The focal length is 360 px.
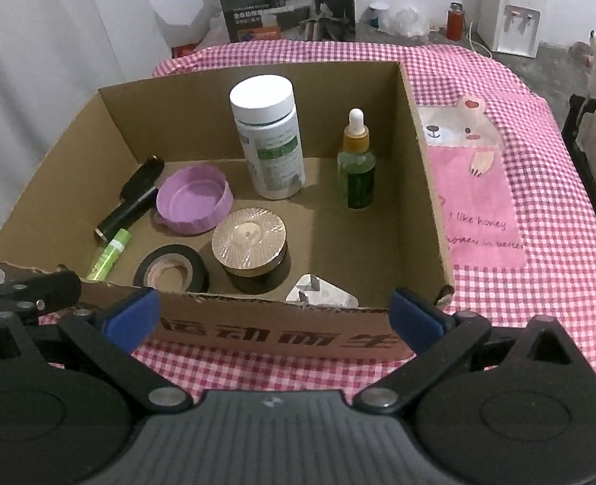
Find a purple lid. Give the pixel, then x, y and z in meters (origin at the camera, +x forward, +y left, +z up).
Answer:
(193,199), at (0.331, 0.099, 0.040)

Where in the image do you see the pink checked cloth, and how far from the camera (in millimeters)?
(557, 182), 295 millimeters

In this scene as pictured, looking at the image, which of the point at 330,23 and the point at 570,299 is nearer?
the point at 570,299

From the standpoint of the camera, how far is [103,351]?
0.07 metres

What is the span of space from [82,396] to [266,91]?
0.26 metres

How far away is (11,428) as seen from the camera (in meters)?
0.04

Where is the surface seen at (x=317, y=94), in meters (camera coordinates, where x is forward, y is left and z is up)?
(0.301, -0.018, 0.131)

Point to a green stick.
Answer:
(109, 252)

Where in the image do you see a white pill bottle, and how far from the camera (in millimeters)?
(268, 134), 273 millimeters

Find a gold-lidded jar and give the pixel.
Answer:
[251, 248]

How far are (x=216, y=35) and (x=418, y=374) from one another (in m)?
1.52

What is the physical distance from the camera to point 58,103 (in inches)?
42.41

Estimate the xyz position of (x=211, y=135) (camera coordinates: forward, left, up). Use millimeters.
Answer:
(342, 86, 107)

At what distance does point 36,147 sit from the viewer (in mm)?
1048

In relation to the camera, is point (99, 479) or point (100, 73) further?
point (100, 73)

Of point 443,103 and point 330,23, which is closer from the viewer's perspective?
point 443,103

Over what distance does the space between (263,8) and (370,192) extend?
0.92m

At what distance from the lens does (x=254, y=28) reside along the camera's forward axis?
98.0 centimetres

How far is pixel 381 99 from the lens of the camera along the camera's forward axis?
29.7 centimetres

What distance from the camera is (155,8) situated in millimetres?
1147

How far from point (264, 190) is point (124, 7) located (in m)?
1.33

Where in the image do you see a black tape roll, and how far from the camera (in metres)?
(172,274), 0.288 metres

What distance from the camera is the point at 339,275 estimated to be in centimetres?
28.6
